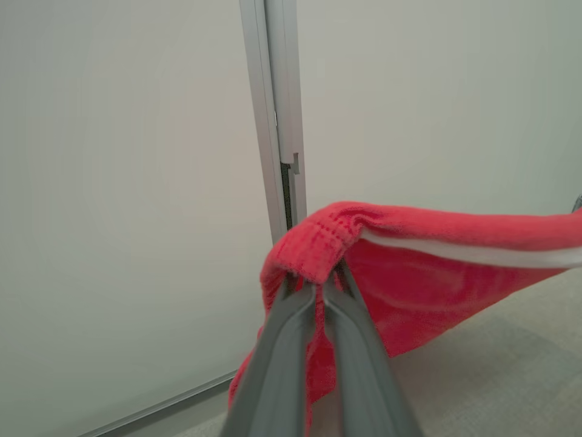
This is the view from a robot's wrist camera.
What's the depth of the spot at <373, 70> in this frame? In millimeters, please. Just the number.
452
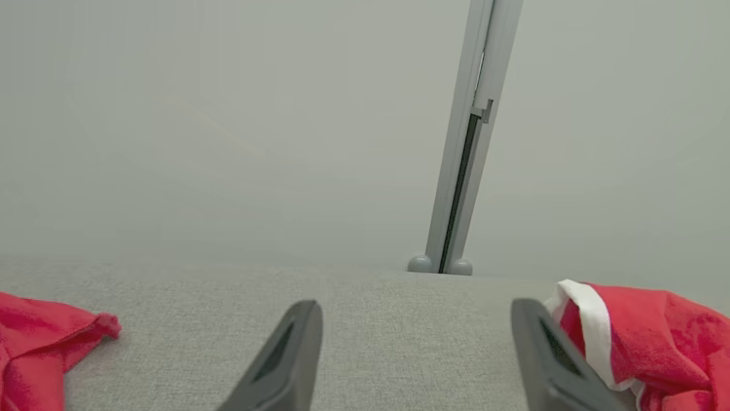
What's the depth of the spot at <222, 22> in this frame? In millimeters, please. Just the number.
674
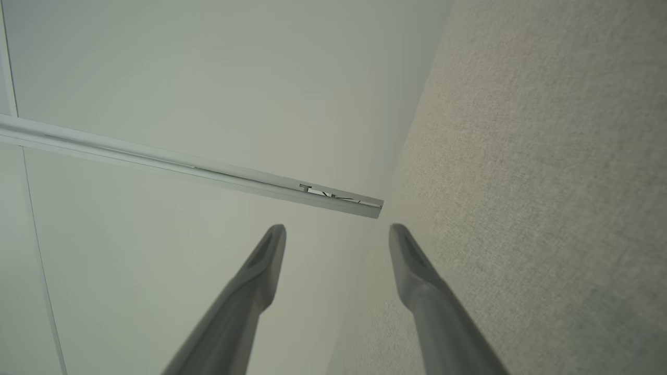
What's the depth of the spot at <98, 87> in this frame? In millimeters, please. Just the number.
619
